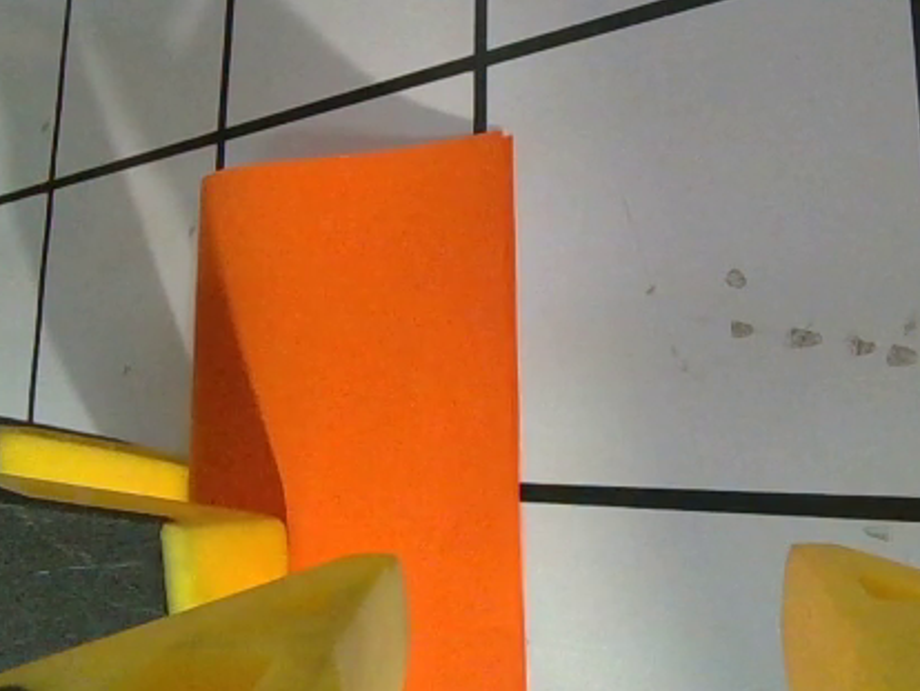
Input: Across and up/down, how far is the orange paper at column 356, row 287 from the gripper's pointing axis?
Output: left 0.055 metres, down 0.028 metres
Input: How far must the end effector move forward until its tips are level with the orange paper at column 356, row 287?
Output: roughly 0.125 metres
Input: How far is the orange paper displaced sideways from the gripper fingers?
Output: left 0.055 metres
